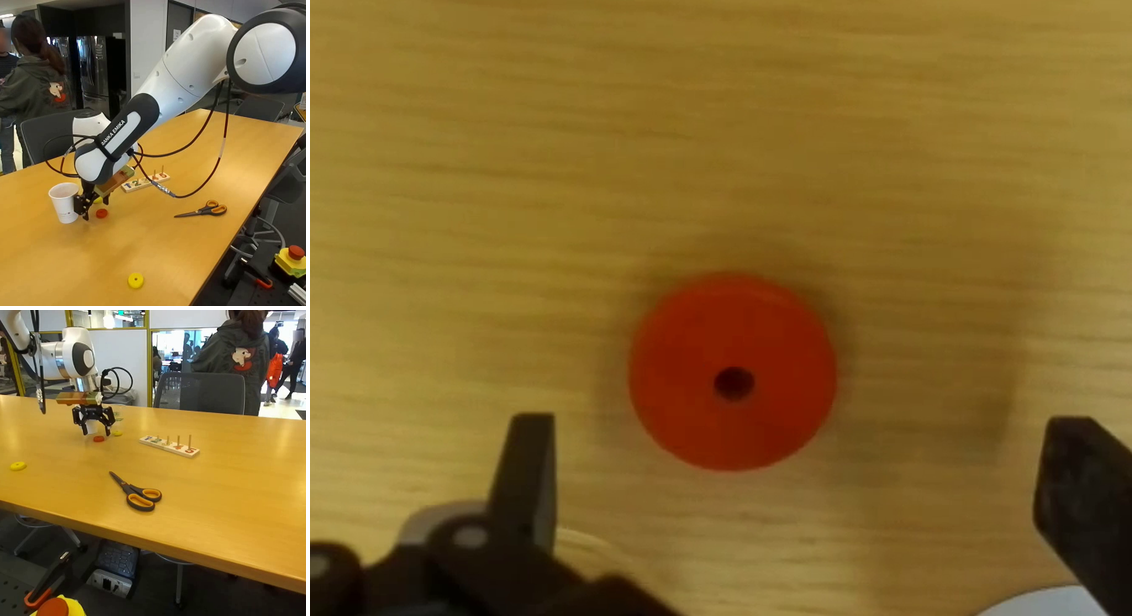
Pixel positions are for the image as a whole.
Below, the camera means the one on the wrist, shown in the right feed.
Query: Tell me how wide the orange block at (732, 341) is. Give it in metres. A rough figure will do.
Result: Approximately 0.04 metres.
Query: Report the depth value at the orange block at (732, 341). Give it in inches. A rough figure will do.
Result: Its depth is about 6 inches.
